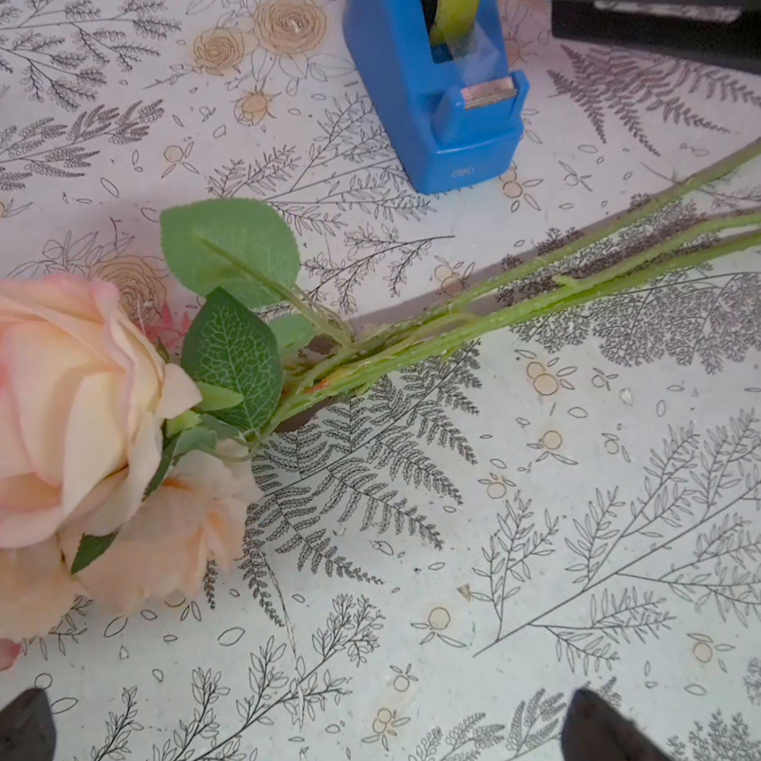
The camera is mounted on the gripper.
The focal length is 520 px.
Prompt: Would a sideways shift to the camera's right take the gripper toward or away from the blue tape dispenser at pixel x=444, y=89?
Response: Toward

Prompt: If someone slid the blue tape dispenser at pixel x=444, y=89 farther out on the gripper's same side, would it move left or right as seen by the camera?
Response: Right

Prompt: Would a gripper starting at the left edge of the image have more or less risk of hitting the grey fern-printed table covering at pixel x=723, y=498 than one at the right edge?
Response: Less

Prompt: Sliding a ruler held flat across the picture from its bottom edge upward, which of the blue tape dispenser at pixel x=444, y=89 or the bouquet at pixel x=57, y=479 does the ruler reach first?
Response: The bouquet

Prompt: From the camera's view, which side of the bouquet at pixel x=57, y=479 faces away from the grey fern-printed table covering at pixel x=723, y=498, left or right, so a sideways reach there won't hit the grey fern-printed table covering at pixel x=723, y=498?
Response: Left

